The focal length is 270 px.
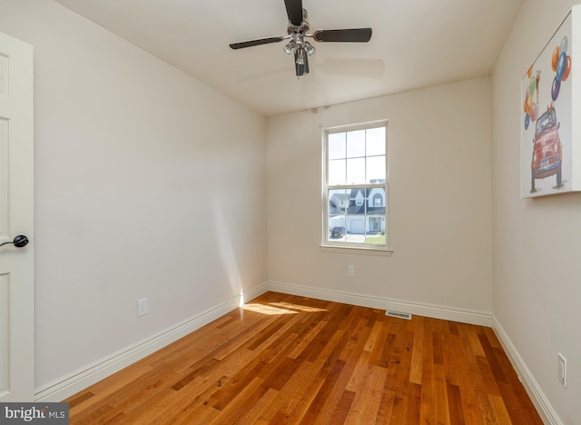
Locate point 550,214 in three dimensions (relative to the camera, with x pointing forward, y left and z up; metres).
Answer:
(1.44, -1.41, -0.01)

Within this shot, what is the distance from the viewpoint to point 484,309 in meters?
2.71

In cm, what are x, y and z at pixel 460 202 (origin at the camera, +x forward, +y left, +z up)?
(279, -179, 10)

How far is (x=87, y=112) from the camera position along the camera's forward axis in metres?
1.85

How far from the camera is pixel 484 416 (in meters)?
1.53

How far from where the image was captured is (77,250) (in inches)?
70.9

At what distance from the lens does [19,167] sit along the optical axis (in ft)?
4.79

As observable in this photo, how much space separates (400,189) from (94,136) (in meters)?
2.93

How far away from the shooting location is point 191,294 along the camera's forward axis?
265 centimetres

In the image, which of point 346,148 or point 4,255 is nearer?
point 4,255

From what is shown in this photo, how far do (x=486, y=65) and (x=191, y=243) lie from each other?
3290 mm

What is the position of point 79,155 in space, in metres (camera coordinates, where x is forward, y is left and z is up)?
(1.81, 1.44, 0.39)

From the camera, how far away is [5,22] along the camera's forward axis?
149 centimetres

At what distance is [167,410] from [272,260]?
7.80ft

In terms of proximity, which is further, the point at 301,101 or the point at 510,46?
the point at 301,101

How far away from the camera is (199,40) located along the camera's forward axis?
212 cm

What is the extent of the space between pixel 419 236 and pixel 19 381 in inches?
133

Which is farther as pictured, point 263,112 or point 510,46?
point 263,112

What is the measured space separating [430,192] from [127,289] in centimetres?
306

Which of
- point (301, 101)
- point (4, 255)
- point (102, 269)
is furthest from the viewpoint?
point (301, 101)

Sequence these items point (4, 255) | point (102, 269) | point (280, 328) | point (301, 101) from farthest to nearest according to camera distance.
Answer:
point (301, 101) → point (280, 328) → point (102, 269) → point (4, 255)

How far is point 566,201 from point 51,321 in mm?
2945

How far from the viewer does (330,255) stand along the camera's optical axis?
3.48 m
